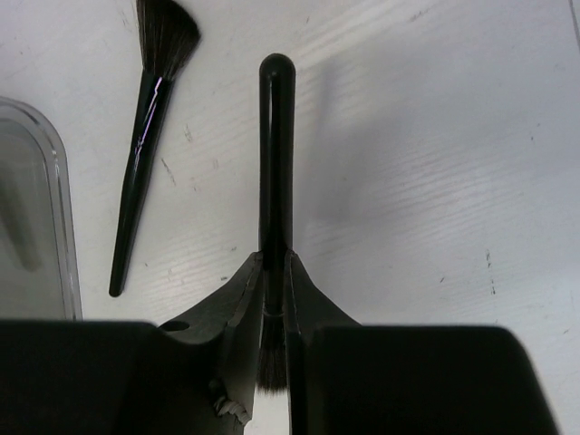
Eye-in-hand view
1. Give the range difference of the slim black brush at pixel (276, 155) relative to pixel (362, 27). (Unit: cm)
-2.1
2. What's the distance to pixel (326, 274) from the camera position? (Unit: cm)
19.5
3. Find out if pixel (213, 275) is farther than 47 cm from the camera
no
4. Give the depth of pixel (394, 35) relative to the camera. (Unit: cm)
14.5
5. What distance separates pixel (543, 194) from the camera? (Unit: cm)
15.6
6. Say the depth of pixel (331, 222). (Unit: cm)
18.3
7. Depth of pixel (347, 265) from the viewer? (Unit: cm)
19.0
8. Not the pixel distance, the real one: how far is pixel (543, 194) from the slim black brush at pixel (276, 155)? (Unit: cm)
12.2
